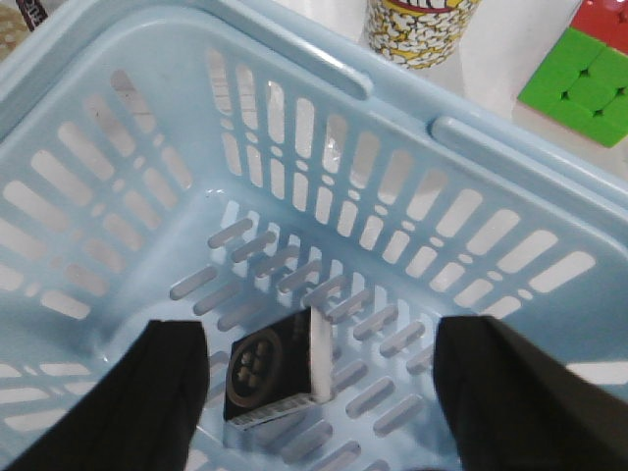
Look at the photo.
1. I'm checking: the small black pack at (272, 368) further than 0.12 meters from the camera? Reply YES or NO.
YES
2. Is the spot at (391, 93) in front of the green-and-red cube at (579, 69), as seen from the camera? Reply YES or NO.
YES
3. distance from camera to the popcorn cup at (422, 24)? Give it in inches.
Roughly 15.0 inches.
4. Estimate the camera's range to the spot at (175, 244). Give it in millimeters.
371 millimeters from the camera.
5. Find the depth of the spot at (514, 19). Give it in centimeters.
Approximately 45.9 centimeters.
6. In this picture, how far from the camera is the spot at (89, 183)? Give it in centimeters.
That's 27.0 centimeters.
